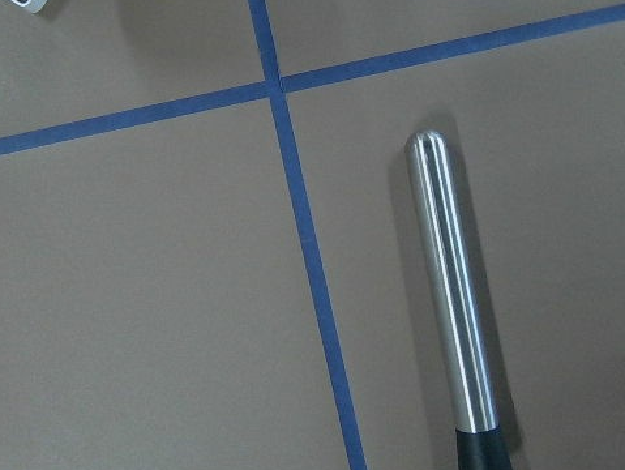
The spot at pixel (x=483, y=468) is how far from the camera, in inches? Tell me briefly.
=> About 13.7 inches.
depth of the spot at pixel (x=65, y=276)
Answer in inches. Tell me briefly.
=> Roughly 14.3 inches from the viewpoint.
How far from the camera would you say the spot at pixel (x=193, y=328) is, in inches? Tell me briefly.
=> I'd estimate 14.4 inches.
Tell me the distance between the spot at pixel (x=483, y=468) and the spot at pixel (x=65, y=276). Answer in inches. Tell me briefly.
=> Looks like 10.5 inches.
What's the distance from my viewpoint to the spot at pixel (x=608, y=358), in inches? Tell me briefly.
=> 14.4 inches or so.
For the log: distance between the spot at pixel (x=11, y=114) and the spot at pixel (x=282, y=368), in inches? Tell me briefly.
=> ~8.7 inches
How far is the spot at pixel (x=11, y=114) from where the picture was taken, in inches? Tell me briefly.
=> Somewhere near 14.1 inches.
